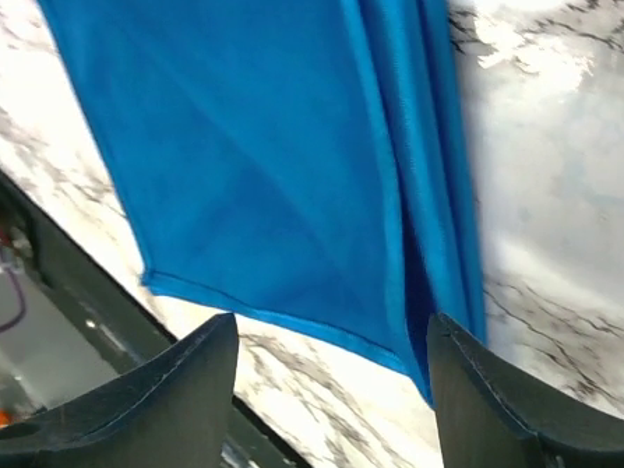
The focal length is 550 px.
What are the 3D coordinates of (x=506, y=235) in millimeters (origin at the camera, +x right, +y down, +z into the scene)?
(60, 0, 165)

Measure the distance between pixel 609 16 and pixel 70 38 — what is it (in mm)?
266

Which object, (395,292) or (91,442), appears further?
(395,292)

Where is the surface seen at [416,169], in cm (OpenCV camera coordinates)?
(3.1, -1.9, 15.9)

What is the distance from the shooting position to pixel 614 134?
0.131 m

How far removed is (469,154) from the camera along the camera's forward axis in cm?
16.2

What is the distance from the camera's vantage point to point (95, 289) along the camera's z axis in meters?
0.462

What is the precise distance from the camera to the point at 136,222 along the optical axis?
0.336 metres

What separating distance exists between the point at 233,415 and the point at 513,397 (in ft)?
1.086

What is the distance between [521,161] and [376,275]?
7.2 centimetres

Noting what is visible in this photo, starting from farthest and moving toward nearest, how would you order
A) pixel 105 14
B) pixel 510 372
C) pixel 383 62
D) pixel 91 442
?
pixel 105 14 → pixel 383 62 → pixel 510 372 → pixel 91 442

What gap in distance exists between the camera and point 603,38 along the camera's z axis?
0.406 feet

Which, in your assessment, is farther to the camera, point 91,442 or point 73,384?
point 73,384

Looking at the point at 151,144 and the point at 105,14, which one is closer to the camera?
the point at 105,14

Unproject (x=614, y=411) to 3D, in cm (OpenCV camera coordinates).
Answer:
(9.6, 5.6, 16.3)

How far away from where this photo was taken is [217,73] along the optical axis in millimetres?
223

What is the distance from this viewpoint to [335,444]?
299 mm

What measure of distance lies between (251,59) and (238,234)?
0.289 ft

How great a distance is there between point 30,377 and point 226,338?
0.874 m

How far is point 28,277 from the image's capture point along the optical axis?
0.586m

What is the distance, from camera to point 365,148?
183 mm

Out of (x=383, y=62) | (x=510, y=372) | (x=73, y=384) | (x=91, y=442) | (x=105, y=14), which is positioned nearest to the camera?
(x=91, y=442)
